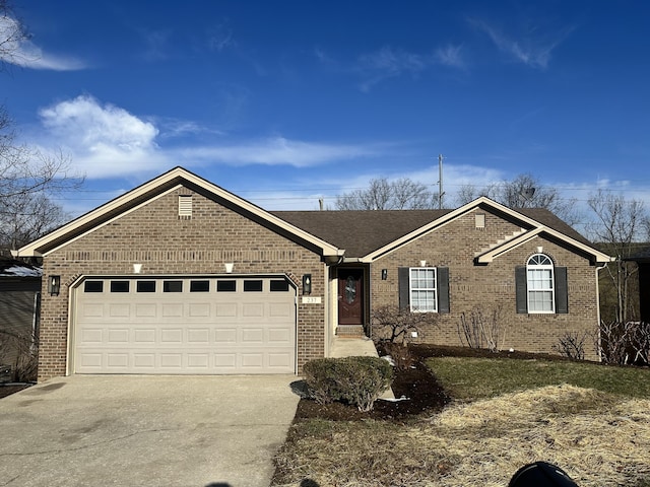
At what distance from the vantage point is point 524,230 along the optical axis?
15.6m

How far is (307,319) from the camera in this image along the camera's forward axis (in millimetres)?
10344

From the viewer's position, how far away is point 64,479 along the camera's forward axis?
5.12m

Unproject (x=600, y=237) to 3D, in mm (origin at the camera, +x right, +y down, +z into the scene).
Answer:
(19553, -396, 32469)

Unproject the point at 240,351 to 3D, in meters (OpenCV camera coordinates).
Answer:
(-1.91, 2.44, 10.33)

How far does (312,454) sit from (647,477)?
3.78 metres

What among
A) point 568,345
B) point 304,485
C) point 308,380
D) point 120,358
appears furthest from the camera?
point 568,345

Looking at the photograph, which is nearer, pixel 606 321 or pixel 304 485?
pixel 304 485

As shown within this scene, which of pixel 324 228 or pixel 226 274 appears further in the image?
pixel 324 228

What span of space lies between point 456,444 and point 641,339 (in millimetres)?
10798

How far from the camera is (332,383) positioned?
305 inches

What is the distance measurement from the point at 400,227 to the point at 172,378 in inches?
429

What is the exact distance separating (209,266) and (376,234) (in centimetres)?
843

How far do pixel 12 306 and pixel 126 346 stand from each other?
484 centimetres

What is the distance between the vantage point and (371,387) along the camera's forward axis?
7531 mm

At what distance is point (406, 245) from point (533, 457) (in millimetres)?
10192

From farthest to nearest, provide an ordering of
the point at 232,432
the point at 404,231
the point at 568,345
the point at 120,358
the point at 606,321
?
the point at 606,321 > the point at 404,231 > the point at 568,345 > the point at 120,358 > the point at 232,432

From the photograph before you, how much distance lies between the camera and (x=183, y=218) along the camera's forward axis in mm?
10625

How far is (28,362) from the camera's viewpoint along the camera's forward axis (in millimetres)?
10805

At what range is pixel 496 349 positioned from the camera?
1423cm

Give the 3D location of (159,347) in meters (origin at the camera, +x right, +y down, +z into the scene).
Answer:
(-3.74, 2.36, 10.38)

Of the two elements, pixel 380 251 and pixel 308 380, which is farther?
pixel 380 251

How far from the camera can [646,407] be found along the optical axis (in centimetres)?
780
